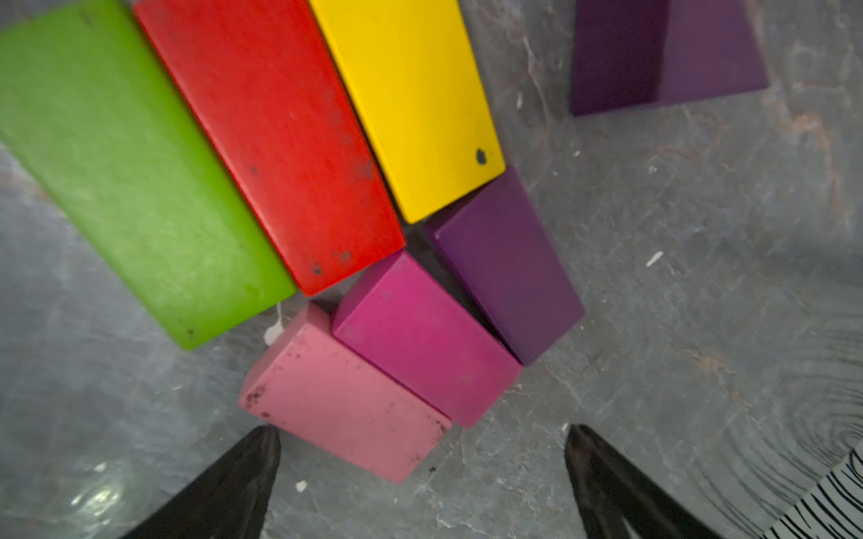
- What translation, sideways and vertical only, points the jaws at the pink brick at x=345, y=410?
- left: 0.9 inches, then up: 0.5 inches
- Distance of the pink brick at x=345, y=410 from the lens?
- around 3.5 inches
